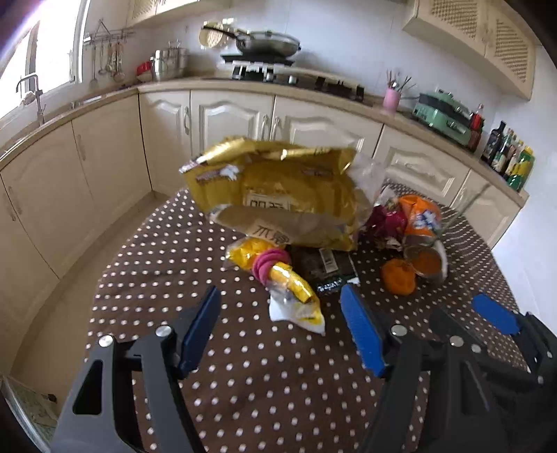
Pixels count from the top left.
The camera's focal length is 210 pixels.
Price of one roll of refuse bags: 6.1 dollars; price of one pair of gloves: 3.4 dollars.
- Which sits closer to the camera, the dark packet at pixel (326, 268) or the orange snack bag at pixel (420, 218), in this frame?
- The dark packet
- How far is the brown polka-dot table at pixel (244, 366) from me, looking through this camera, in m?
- 0.123 m
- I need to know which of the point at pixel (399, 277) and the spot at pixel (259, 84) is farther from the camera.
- The spot at pixel (259, 84)
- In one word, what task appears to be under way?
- Cleaning
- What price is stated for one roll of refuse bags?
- The stated price for one roll of refuse bags is 6.1 dollars.
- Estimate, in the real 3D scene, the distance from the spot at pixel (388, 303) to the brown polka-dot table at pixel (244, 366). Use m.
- 0.137 m
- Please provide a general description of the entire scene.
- The photo shows a kitchen with pale cabinets and a curved counter holding a stove, a pan and various bottles. In the foreground, a table with a brown polka-dot cover holds a pile of wrappers and other crumpled items. Dark gripper parts with blue tips extend in from the lower edge and the right side.
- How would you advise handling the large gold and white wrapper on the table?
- Pinch a crumpled edge gently.
